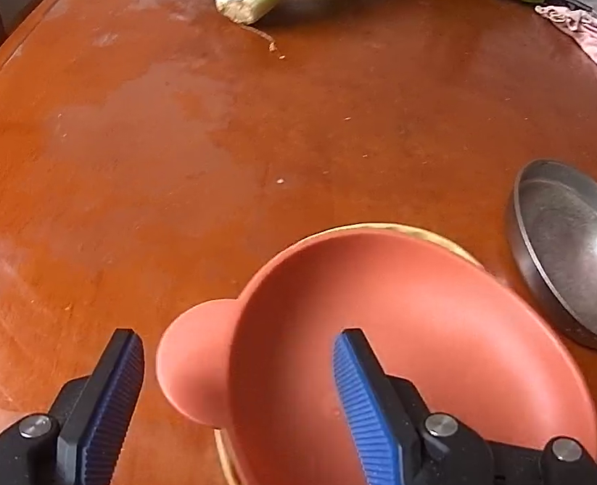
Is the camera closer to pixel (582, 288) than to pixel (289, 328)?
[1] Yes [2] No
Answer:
2
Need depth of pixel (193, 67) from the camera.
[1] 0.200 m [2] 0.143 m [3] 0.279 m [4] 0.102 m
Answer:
3
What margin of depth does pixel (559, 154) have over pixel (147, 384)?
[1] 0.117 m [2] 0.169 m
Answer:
2
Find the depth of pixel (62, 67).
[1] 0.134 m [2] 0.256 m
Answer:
2
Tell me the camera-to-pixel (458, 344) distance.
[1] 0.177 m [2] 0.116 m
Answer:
1
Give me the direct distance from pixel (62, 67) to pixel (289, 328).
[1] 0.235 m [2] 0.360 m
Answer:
1
